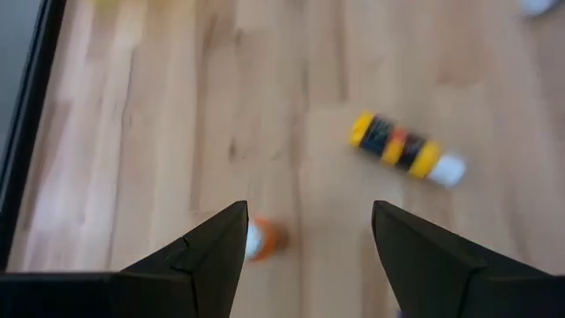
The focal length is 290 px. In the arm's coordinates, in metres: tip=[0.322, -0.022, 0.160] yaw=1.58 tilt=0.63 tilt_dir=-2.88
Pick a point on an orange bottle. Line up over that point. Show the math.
Orange bottle: at (263, 238)
Where the gripper would land: (330, 227)
Offset right in the image ~ -0.045 m
Offset up in the image ~ -0.011 m
Image right, in the arm's axes = (cos(yaw), sin(yaw)) = (cos(1.58), sin(1.58)) = (-0.009, 1.000)
Image up, in the arm's axes = (-sin(yaw), cos(yaw)) = (-1.000, -0.009)
Move = offset right * image right + offset up * image up = -0.045 * (-0.009, 1.000) + (-0.011) * (-1.000, -0.009) = (0.011, -0.045) m
New position = tip + move = (0.322, -0.022) + (0.011, -0.045) = (0.333, -0.067) m
Distance to move = sqrt(0.011**2 + (-0.045)**2) = 0.046 m
Lined up already (within 0.02 m)? 0.046 >= 0.02, so no
